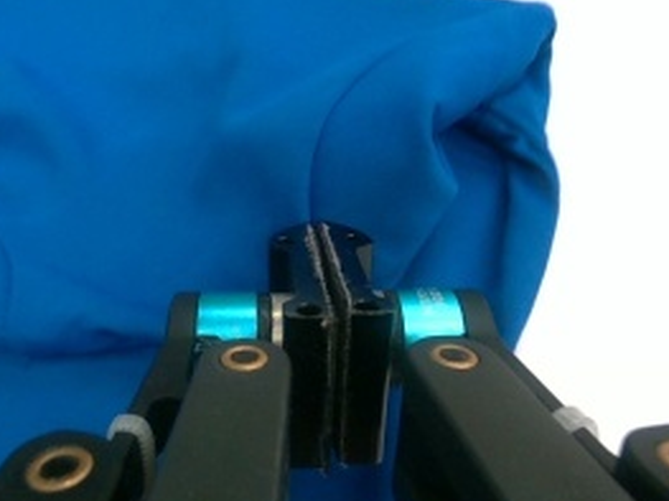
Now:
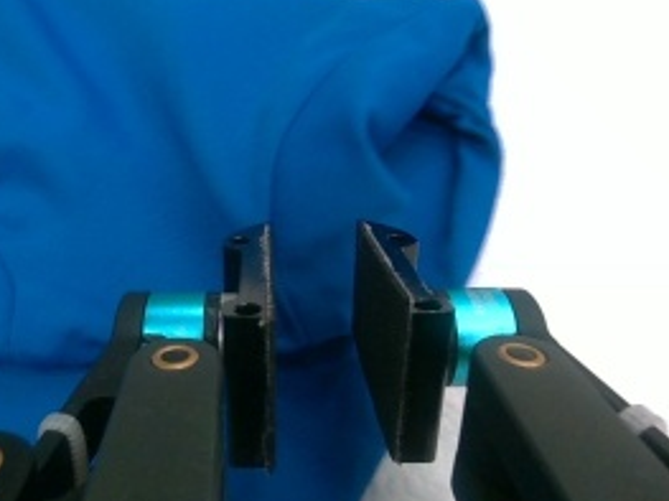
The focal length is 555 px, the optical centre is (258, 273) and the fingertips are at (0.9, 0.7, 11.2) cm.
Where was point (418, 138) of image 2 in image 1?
[466, 156]
